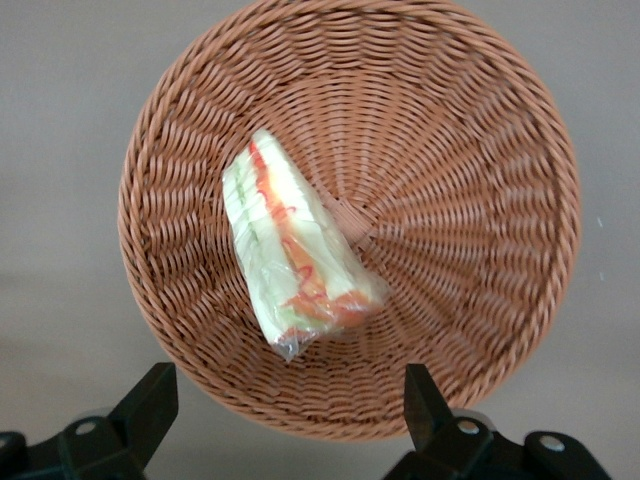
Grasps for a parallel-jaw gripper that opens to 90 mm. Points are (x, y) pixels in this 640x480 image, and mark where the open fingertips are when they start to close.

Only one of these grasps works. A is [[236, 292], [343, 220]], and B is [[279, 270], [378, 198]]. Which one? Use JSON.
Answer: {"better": "A", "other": "finger_hits_object"}

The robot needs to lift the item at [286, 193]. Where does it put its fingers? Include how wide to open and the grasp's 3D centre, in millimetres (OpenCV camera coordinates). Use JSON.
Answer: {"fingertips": [[230, 289], [344, 216]], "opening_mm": 72, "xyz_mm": [-19, 4, 203]}

